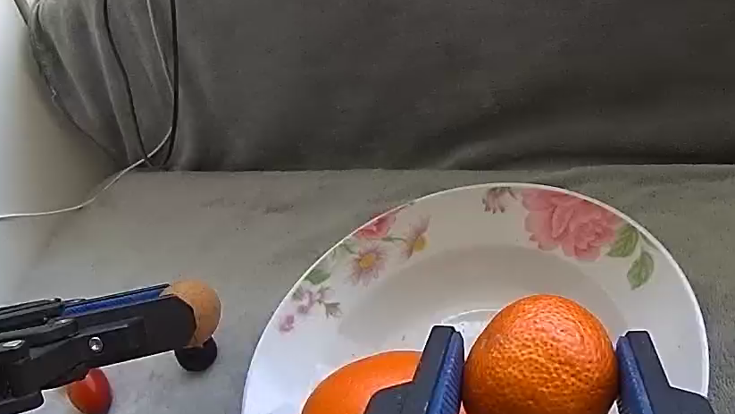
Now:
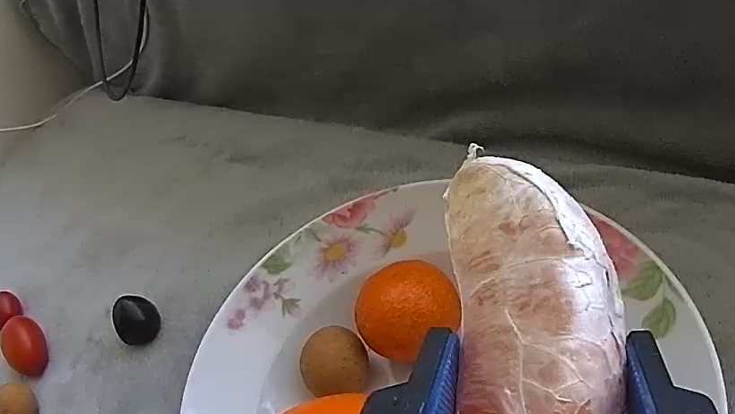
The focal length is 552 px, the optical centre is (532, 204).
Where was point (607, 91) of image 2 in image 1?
[583, 103]
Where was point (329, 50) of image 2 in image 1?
[344, 106]
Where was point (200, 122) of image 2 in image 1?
[235, 184]
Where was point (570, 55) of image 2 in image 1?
[546, 78]
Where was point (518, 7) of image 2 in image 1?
[496, 43]
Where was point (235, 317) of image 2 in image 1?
[285, 323]
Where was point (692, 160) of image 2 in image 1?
[666, 151]
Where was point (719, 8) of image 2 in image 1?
[659, 13]
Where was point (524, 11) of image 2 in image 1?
[502, 45]
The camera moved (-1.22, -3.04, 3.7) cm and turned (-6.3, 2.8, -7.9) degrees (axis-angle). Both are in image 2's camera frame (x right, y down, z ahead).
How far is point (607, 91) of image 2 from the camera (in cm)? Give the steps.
Same point in image 1: (583, 103)
Lens distortion: small
Without the rotation = (583, 103) rotated by (6.3, -2.8, 7.9) degrees = (575, 46)
Parallax in y = 46 − 91 = -45 px
Pixels from centre = 46 − 204 = -158 px
Depth = (focal length × move down − pixels from centre × move ahead) / parallax = (552 × (-3.04) − (-158) × 3.7) / (-45) = (-1678.08 − (-584.6)) / (-45) = -1093.48 / (-45) = 24.3 cm
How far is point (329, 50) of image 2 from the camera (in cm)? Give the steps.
Same point in image 1: (344, 106)
Lens distortion: too large to triangulate
Depth by eye ≈ 28.3 cm
